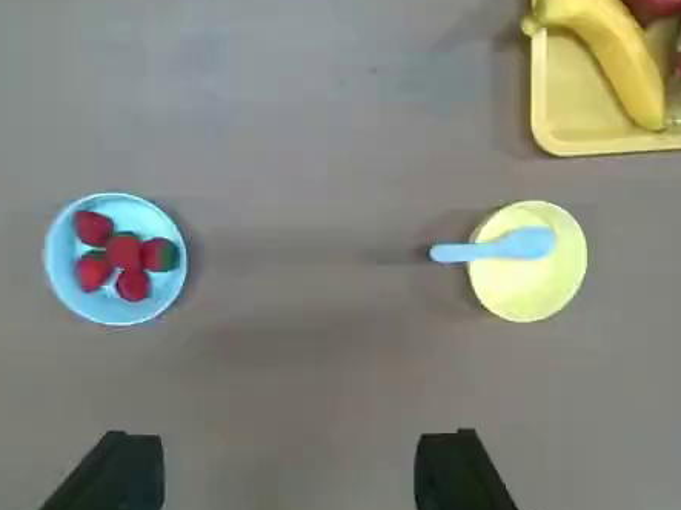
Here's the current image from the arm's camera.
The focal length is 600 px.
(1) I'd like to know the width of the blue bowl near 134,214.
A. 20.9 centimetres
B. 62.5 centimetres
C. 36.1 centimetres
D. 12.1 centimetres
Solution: D
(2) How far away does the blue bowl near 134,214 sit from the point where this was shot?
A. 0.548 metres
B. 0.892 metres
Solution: A
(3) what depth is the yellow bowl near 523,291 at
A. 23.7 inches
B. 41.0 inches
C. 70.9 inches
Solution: A
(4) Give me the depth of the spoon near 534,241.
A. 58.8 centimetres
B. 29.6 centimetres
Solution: A
